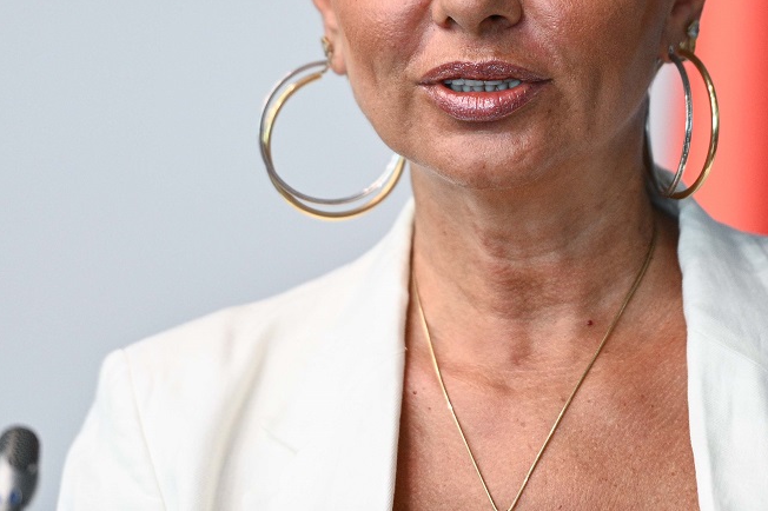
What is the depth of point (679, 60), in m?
3.34
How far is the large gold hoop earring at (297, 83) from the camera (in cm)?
336.5
